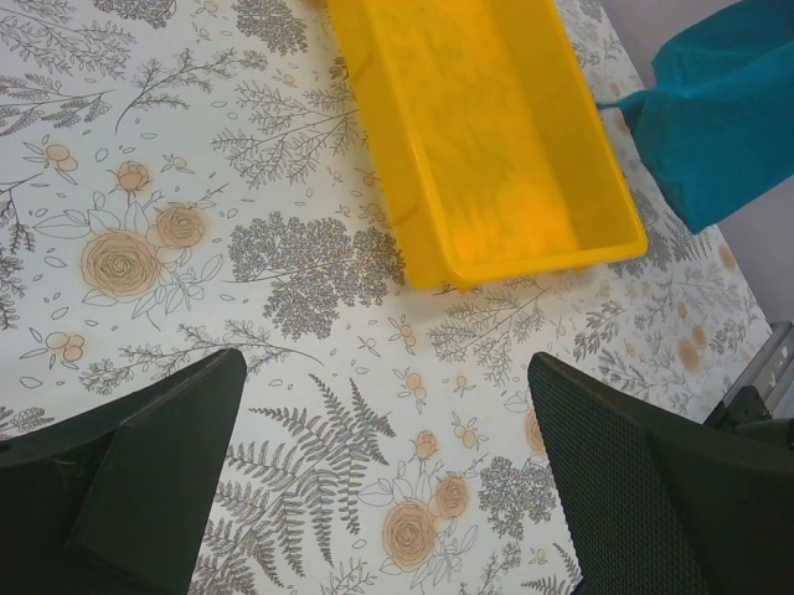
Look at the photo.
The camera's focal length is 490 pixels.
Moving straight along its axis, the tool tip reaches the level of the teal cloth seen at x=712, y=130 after 31.9cm.
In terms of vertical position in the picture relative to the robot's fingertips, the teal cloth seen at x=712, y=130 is further up.
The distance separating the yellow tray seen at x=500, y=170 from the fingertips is 35.9cm.
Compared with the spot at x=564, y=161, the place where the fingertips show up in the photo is lower.
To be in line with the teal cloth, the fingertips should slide 29.5cm to the right.
